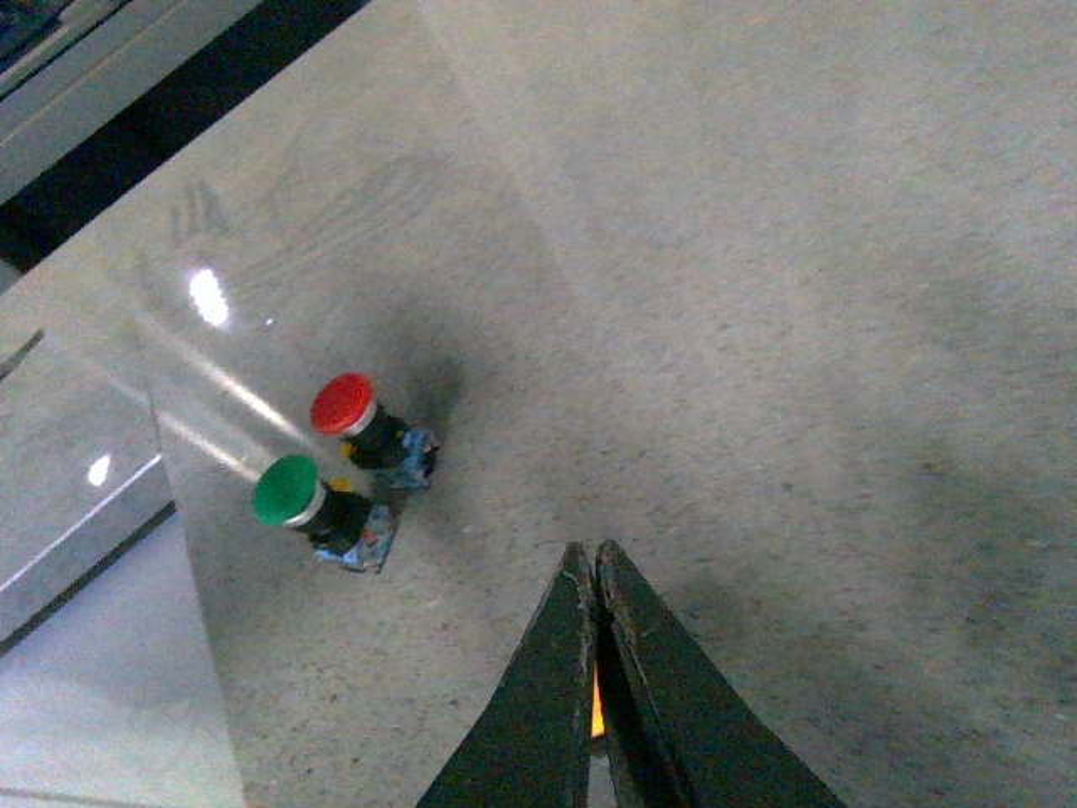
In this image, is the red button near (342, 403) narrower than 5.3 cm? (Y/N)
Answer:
Y
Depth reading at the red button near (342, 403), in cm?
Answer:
36 cm or so.
